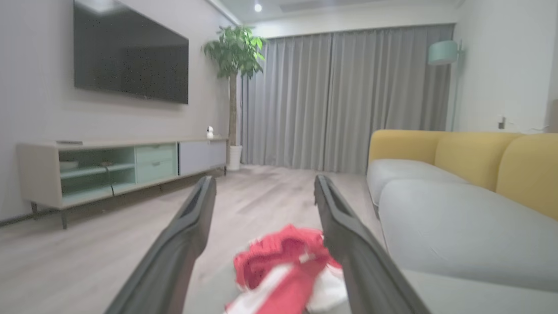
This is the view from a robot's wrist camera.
1. Depth difference? the spot at pixel (332, 92) vs. the spot at pixel (188, 34). Measure in metres. Number only.
1.02
2. Work out how far the spot at pixel (101, 194) is from the camera's viewpoint. Measure in metres. Number only.
1.54
3. Tell me the distance from the camera to the spot at pixel (136, 203). Measure in metres. Number only.
1.90
4. Measured from the camera, is the spot at pixel (296, 44) farther than the spot at pixel (67, 136)? (Y/N)
Y.
